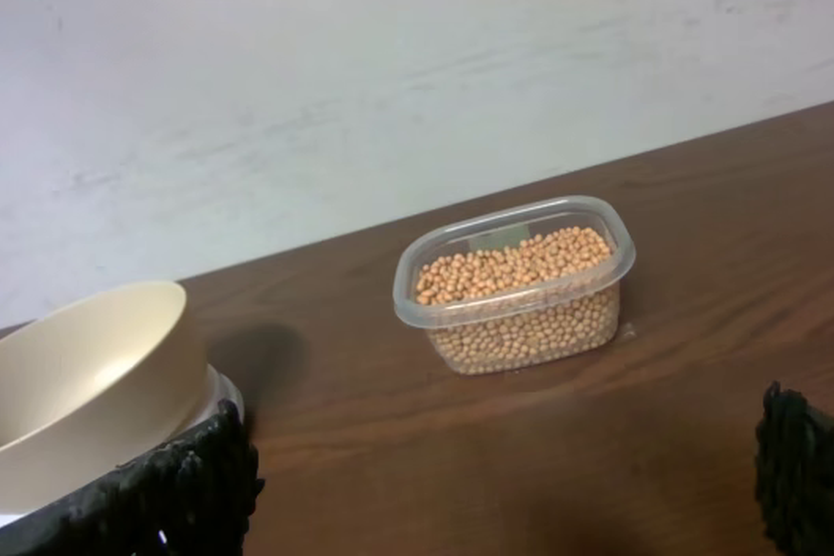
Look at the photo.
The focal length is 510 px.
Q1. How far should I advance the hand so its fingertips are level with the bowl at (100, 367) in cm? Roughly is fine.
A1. ~25 centimeters

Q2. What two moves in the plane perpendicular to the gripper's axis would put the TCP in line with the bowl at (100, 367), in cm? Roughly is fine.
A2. 30 centimeters left and 16 centimeters down

